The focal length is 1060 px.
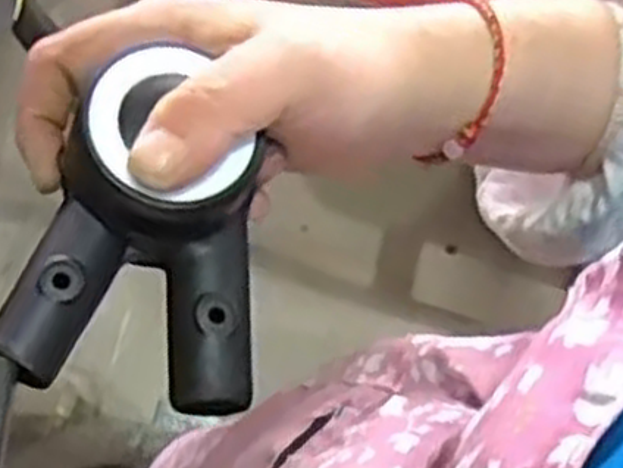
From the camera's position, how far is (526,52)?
356 millimetres

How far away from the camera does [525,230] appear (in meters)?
0.405

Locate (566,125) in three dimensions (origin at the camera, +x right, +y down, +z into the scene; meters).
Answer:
(0.083, -0.035, 0.371)

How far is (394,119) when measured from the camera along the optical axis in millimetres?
340

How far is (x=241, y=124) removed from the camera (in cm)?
28.9

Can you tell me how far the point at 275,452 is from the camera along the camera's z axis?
1.746ft

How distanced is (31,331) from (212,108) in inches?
3.15

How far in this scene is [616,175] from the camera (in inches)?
14.25

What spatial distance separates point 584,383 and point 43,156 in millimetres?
174

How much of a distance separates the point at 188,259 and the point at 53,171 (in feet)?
0.163

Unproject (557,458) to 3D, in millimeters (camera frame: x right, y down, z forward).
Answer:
(49, 46, 222)

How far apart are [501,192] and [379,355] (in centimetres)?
14.8

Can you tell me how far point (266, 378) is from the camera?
1.445 m

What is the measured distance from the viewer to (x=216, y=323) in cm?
30.8

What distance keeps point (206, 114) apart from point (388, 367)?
11.46 inches

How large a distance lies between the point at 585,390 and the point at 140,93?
14.8cm

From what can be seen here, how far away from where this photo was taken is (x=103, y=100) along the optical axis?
0.297 m

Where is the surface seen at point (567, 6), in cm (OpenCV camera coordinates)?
(8.2, -7.3, 36.7)
